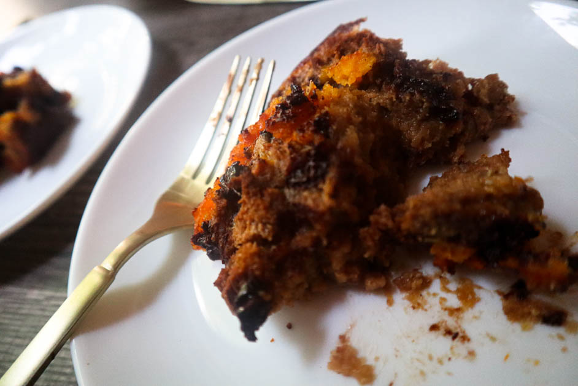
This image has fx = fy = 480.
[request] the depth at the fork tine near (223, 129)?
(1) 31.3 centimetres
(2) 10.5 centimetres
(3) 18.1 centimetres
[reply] (3) 18.1 centimetres
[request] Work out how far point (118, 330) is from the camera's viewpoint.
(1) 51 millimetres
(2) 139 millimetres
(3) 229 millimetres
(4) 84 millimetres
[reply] (2) 139 millimetres
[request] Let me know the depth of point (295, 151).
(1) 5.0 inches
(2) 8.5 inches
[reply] (1) 5.0 inches
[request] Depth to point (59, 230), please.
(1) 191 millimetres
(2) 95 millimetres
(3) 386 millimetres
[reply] (1) 191 millimetres
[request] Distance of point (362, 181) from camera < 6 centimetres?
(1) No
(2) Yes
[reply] (1) No
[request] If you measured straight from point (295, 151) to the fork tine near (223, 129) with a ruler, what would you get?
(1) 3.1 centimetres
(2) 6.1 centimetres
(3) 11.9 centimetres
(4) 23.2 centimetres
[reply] (2) 6.1 centimetres
